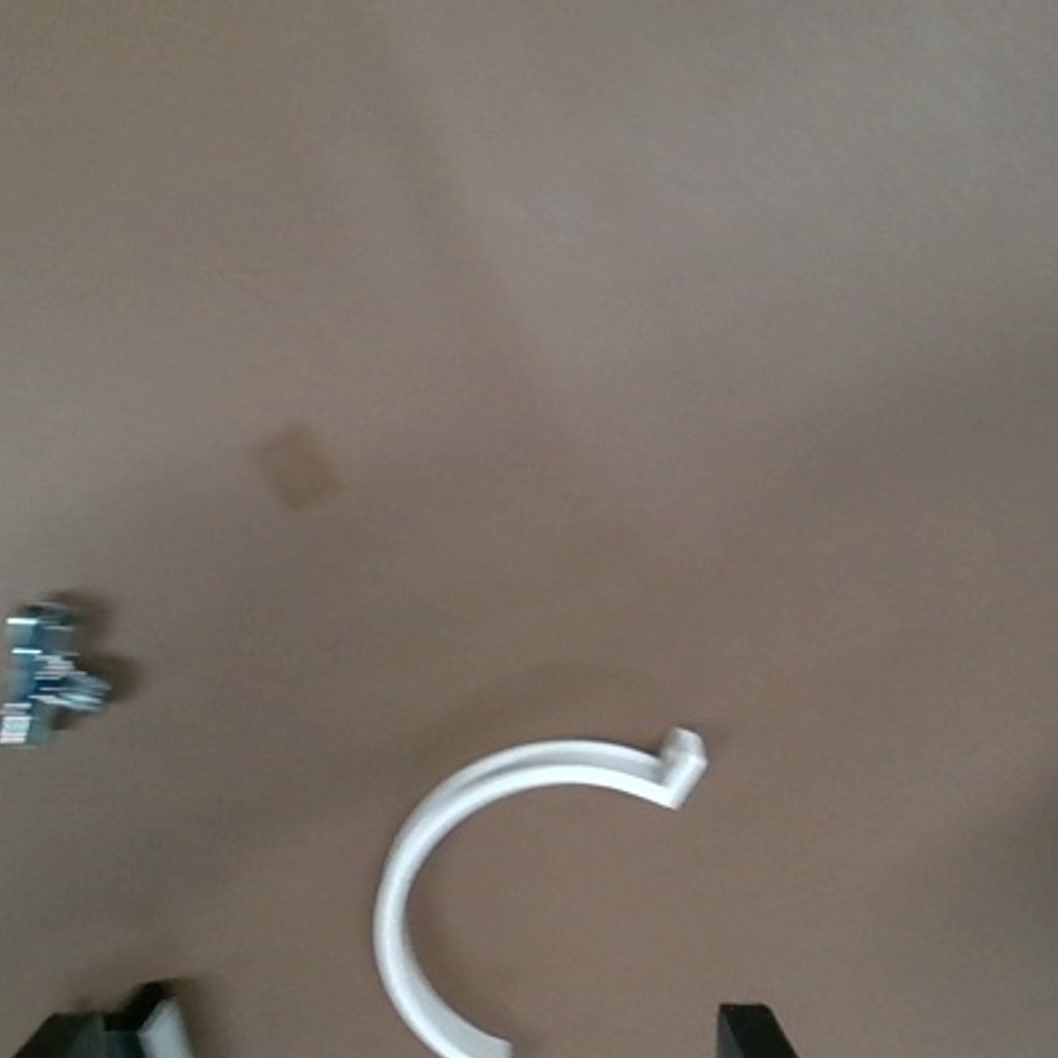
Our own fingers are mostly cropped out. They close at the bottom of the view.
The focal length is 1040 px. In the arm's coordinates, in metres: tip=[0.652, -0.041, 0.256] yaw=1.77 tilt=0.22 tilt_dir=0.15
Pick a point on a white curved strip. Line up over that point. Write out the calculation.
White curved strip: pixel (662, 779)
Going straight down, the gripper lands at: (461, 595)
Error right in the image ≈ 0.080 m
Error up in the image ≈ -0.075 m
Image right, in the arm's axes = (cos(yaw), sin(yaw)) = (cos(1.77), sin(1.77)) = (-0.198, 0.980)
Image up, in the arm's axes = (-sin(yaw), cos(yaw)) = (-0.980, -0.198)
Move = error right × image right + error up × image up = 0.080 × (-0.198, 0.980) + (-0.075) × (-0.980, -0.198) = (0.058, 0.093) m
Target = tip + move = (0.652, -0.041) + (0.058, 0.093) = (0.710, 0.052) m
Distance to move = √(0.058² + 0.093²) = 0.110 m
Lined up before moving (within 0.02 m)? 0.110 ≥ 0.02, so no
